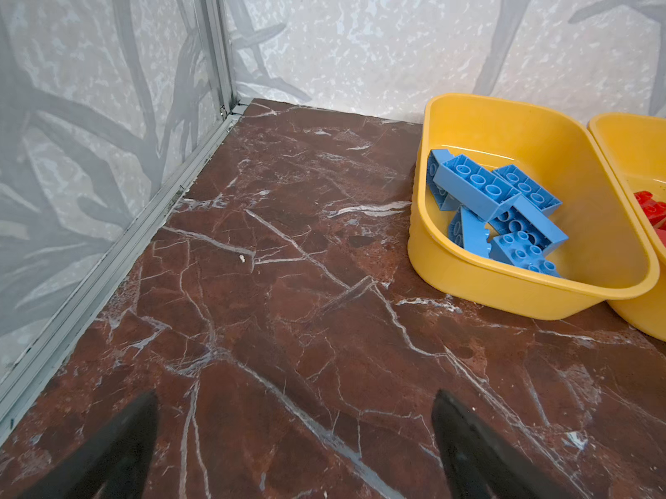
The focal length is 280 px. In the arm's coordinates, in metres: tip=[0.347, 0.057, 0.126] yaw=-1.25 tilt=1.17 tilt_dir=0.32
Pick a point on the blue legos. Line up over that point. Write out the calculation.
Blue legos: at (493, 203)
Spot straight below the gripper: (292, 455)
Error right in the image ≈ 0.171 m
Error up in the image ≈ 0.156 m
Image right, in the arm's axes = (cos(yaw), sin(yaw)) = (cos(-1.25), sin(-1.25)) = (0.315, -0.949)
Image up, in the arm's axes = (-sin(yaw), cos(yaw)) = (0.949, 0.315)
Move = error right × image right + error up × image up = 0.171 × (0.315, -0.949) + 0.156 × (0.949, 0.315) = (0.202, -0.113) m
Goal = tip + move = (0.347, 0.057) + (0.202, -0.113) = (0.549, -0.056) m
Length of the move = √(0.202² + (-0.113)²) = 0.231 m
Lined up before moving (within 0.02 m)? 0.231 ≥ 0.02, so no
